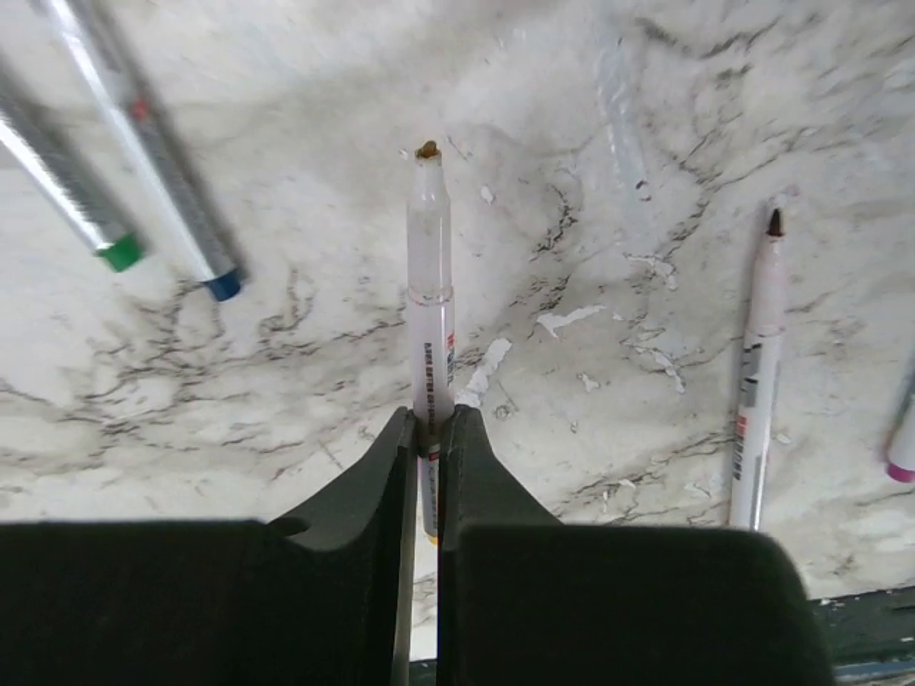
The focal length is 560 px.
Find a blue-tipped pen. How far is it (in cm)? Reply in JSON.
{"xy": [165, 179], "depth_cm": 13.9}
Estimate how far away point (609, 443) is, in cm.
19.5
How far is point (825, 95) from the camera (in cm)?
13.0
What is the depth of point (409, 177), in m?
0.14
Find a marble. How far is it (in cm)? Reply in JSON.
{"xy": [615, 172], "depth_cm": 14.2}
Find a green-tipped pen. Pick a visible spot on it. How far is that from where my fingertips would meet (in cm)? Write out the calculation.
Where the fingertips would meet: pixel (435, 420), depth ≈ 14.9 cm
Green-tipped pen: pixel (72, 179), depth ≈ 14.3 cm
Forward = object depth - fingertip depth = 14.3 - 14.9 = -0.6 cm
Right of the fingertips ≈ -9.4 cm
Down from the fingertips ≈ -6.3 cm
Distance = √(forward² + right² + down²) = √((-0.6)² + (-9.4)² + (-6.3)²) = 11.3 cm
